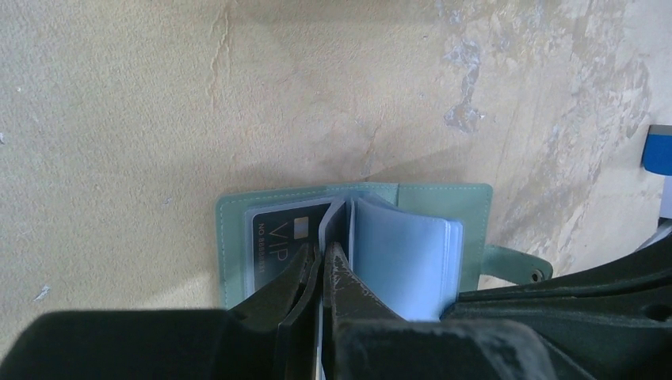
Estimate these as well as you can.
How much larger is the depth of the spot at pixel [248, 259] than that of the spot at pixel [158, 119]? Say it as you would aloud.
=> Three centimetres.
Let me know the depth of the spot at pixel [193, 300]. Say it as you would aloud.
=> Sixteen centimetres.
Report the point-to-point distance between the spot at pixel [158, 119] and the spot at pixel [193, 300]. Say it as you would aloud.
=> Eight centimetres.
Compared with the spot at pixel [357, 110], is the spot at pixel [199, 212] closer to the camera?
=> Yes.
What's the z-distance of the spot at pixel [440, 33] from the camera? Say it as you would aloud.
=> Twenty centimetres.
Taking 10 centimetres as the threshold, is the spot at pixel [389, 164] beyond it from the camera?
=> Yes.
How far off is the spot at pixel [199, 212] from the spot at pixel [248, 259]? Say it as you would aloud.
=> Three centimetres.
